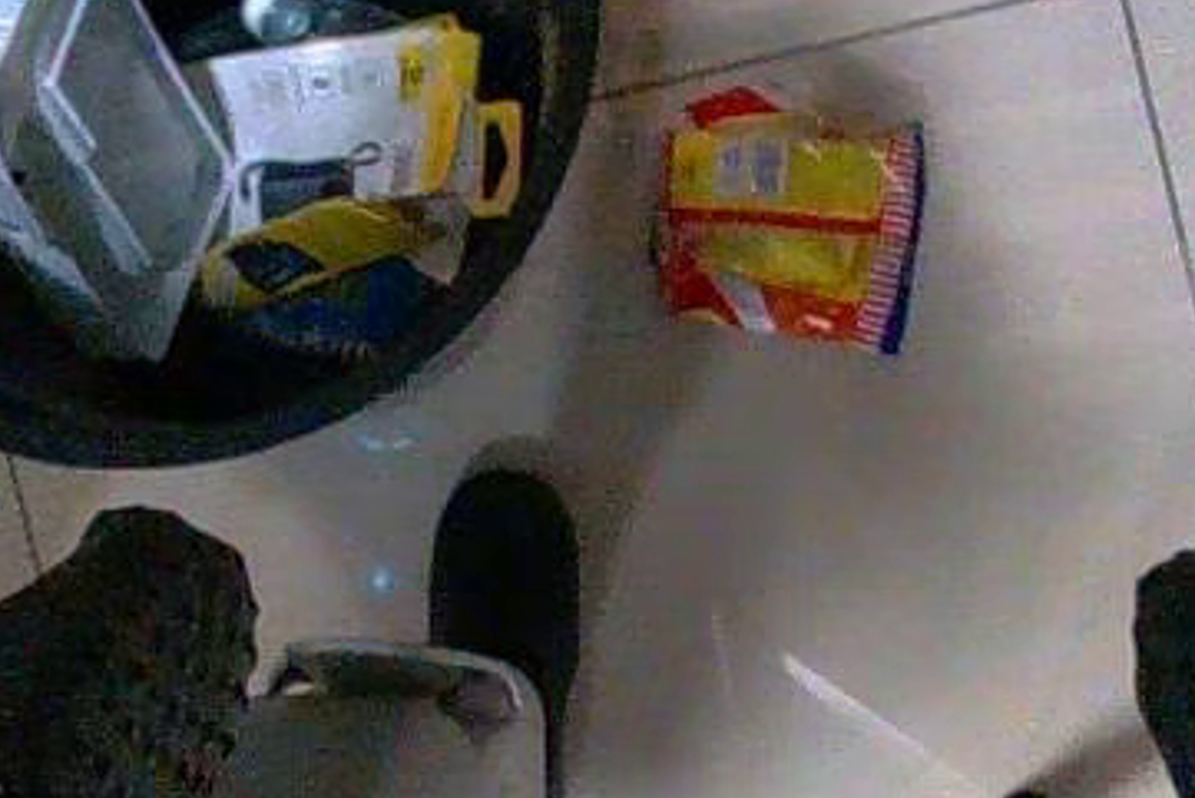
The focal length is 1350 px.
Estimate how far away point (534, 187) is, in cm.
38.9
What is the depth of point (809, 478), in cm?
60.7
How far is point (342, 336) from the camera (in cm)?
53.4
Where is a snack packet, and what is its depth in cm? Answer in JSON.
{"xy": [792, 216], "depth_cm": 57.8}
